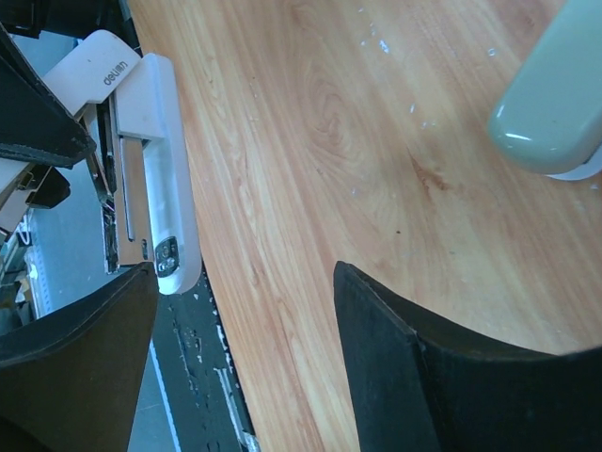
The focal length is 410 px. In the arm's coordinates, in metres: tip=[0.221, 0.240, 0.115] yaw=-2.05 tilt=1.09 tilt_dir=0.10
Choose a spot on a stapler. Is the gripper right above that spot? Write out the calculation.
Stapler: at (115, 88)
Going straight down, the gripper lands at: (377, 249)
Offset right in the picture ≈ -0.038 m
Offset up in the picture ≈ 0.071 m
Picture right, in the arm's axes = (cos(yaw), sin(yaw)) = (cos(-2.05), sin(-2.05)) = (-0.461, -0.887)
Picture up, in the arm's axes = (-sin(yaw), cos(yaw)) = (0.887, -0.461)
Move = offset right × picture right + offset up × picture up = -0.038 × (-0.461, -0.887) + 0.071 × (0.887, -0.461) = (0.080, 0.001) m
New position = tip + move = (0.221, 0.240) + (0.080, 0.001) = (0.301, 0.241) m
Length of the move = √(0.080² + 0.001²) = 0.080 m
Lined up (within 0.02 m)? 0.080 ≥ 0.02, so no
